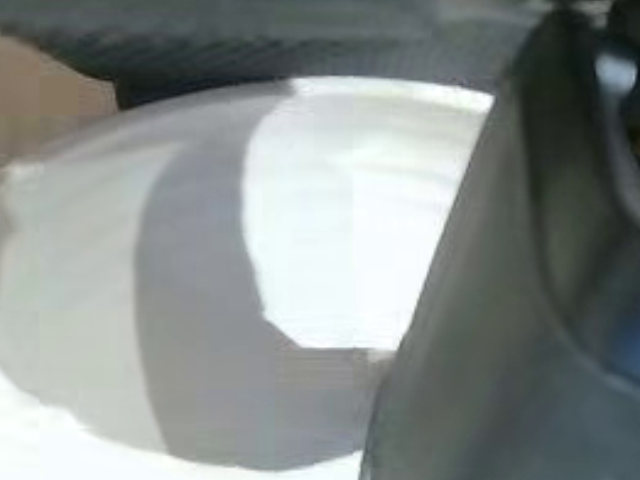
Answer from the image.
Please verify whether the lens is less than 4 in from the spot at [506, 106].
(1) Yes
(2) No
1
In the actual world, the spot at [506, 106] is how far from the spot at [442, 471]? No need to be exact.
1 in
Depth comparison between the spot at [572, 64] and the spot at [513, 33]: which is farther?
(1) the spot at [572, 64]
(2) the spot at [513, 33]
2
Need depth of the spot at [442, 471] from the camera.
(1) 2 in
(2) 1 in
1
